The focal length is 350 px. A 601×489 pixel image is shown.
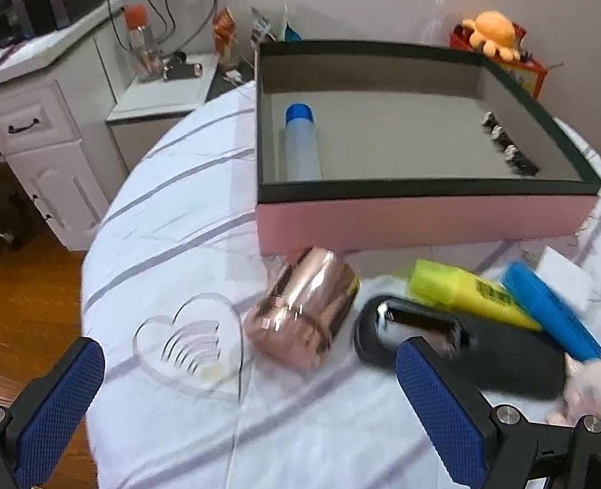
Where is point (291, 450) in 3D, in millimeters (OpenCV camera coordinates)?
(-1, 102, 155)

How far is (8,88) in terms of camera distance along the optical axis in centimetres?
57.0

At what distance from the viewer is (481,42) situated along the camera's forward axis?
904mm

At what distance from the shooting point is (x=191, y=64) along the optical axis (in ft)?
3.112

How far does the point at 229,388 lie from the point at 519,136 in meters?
0.358

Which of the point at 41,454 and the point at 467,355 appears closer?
the point at 41,454

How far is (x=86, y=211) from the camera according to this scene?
939 millimetres

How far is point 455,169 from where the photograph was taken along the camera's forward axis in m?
0.287

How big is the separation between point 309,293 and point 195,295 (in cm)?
7.8

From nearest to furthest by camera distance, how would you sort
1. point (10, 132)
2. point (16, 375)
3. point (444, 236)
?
point (444, 236), point (10, 132), point (16, 375)

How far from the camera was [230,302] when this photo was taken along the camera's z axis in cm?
20.6

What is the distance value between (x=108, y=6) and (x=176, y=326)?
1.098m

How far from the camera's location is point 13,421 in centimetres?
5.3

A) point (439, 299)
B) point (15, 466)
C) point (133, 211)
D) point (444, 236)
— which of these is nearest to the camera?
point (15, 466)

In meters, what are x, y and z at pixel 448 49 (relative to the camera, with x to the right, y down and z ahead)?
(0.183, -0.224, 0.346)

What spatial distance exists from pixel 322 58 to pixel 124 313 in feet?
1.040

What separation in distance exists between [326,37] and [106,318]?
3.835ft

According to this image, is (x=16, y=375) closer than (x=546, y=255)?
No

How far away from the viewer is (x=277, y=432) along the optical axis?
16.1 cm

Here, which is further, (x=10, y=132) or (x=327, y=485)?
(x=10, y=132)

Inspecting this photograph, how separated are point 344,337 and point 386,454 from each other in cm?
7.1

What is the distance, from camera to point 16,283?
3.253 feet

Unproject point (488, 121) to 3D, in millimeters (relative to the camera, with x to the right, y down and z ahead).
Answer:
(204, -126, 322)
